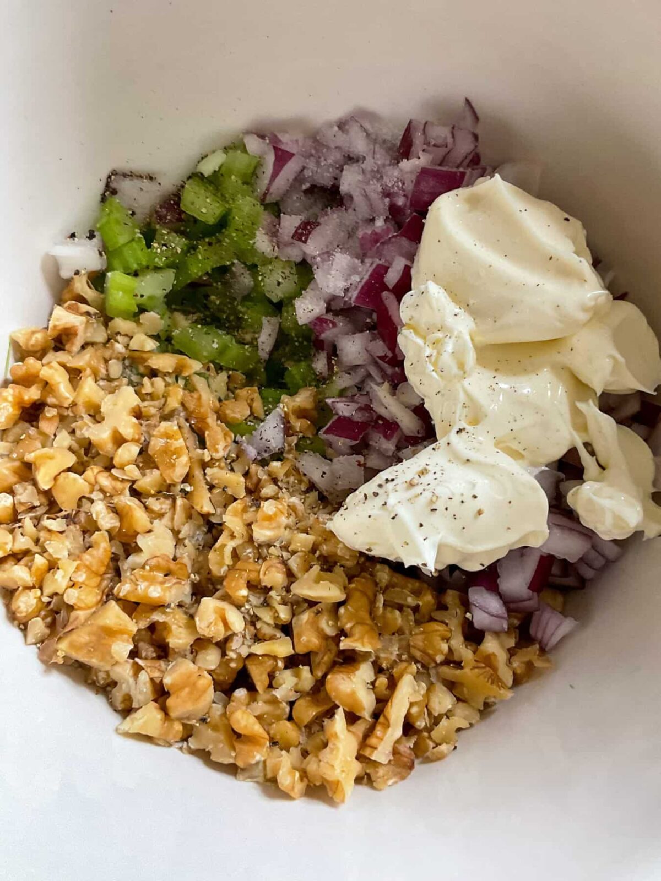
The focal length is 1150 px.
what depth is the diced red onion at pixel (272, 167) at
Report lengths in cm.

25.1 cm

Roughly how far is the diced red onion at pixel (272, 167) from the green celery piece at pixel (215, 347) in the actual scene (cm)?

4.1 cm

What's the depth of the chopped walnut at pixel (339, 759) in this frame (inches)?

8.5 in

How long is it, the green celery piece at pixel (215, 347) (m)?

0.020 m

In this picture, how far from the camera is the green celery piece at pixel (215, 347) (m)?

0.253 m

